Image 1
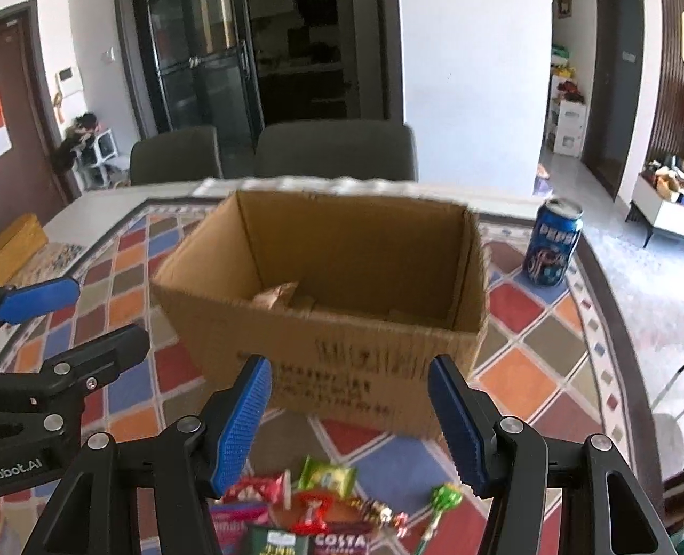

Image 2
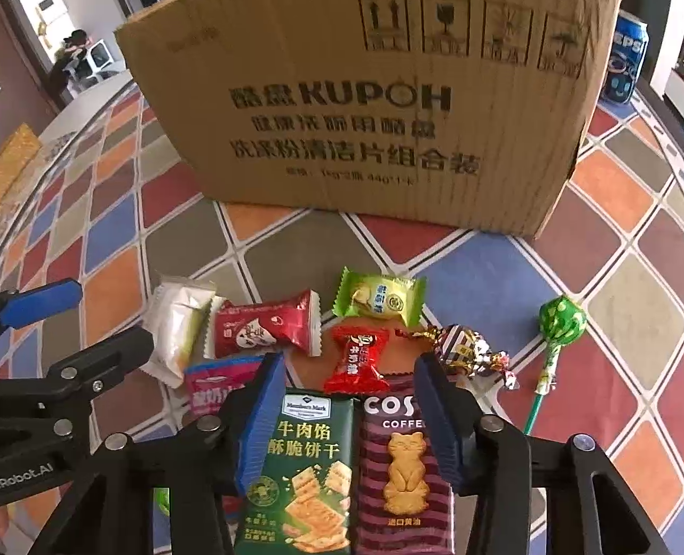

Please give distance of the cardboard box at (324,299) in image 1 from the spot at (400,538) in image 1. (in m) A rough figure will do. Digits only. 0.26
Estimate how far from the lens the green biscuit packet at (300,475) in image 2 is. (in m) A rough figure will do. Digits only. 0.11
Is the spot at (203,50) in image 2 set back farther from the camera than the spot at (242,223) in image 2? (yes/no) no
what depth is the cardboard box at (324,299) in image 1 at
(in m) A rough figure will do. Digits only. 0.37
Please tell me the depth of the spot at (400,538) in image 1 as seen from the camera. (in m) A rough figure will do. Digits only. 0.19
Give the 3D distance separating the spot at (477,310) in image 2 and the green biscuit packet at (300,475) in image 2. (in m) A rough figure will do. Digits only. 0.12
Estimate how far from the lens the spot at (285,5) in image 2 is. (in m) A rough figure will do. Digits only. 0.09
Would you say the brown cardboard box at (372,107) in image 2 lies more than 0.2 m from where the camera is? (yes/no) no
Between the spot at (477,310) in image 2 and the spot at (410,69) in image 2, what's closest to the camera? spot at (410,69) in image 2
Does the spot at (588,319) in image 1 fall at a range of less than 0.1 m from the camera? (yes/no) no
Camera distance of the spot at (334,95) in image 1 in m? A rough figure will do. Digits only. 2.94
